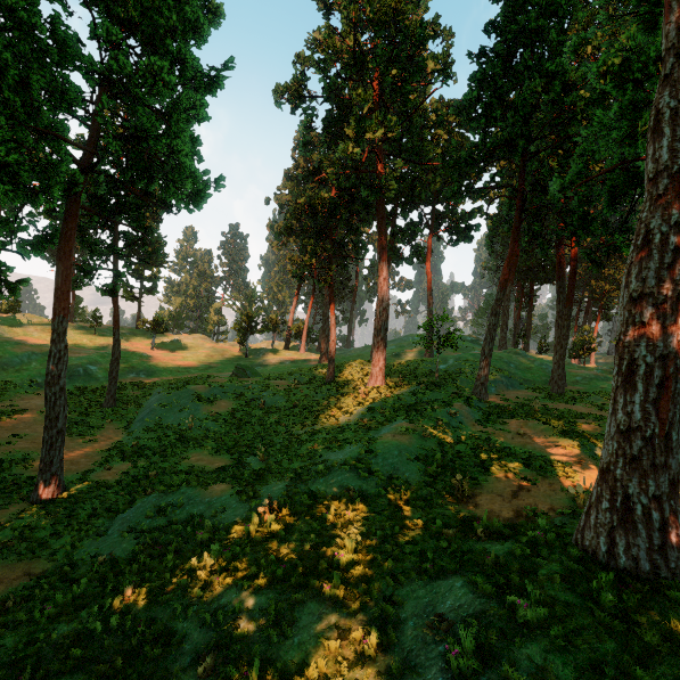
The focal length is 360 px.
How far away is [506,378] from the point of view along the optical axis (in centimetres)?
3407

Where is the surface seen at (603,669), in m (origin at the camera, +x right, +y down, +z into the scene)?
(3.36, 4.21, 4.66)

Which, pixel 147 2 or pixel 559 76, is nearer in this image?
pixel 147 2

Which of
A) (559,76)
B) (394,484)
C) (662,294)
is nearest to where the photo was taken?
(662,294)

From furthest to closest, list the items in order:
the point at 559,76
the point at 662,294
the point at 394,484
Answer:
1. the point at 559,76
2. the point at 394,484
3. the point at 662,294

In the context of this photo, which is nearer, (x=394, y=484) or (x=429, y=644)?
(x=429, y=644)

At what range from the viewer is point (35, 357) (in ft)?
114

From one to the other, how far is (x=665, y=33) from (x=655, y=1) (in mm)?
8575

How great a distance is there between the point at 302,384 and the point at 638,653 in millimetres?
27998

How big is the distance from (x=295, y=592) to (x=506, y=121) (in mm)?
28911

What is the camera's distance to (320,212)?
29663 millimetres

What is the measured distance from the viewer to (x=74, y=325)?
49306 millimetres

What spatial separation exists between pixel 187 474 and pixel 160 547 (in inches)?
259

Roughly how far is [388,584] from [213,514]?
731cm

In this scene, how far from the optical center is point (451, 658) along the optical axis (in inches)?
197

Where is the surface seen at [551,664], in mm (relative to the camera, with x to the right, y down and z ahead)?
(2752, 4219, 4735)

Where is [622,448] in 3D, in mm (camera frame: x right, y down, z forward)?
(5229, 2006, 6740)

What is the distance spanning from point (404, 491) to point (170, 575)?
21.8 ft

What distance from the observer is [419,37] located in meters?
26.0

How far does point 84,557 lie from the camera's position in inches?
453

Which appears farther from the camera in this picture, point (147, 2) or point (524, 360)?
point (524, 360)

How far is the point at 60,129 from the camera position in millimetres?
15502

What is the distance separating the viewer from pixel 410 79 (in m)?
29.1
